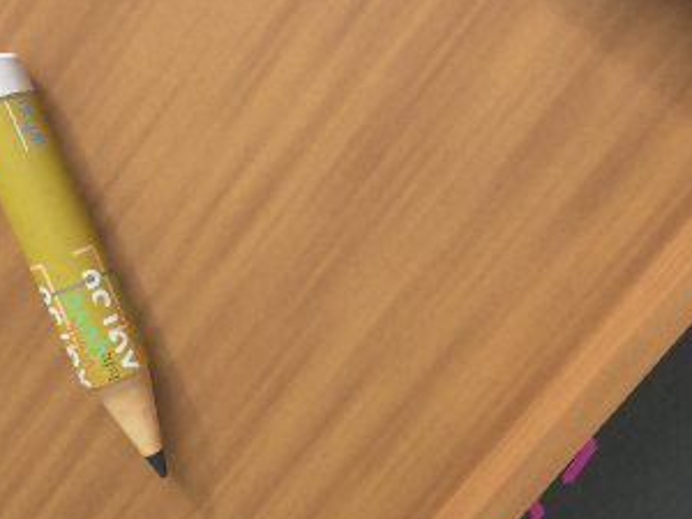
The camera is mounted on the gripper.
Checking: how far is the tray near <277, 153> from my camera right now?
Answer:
182 millimeters.
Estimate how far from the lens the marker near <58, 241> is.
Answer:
181 millimeters.
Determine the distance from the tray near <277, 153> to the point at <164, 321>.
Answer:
42 millimeters.
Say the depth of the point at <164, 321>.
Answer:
194 millimeters.
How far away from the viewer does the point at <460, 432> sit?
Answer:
188 millimeters.
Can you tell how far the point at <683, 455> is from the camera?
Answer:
183 millimeters.
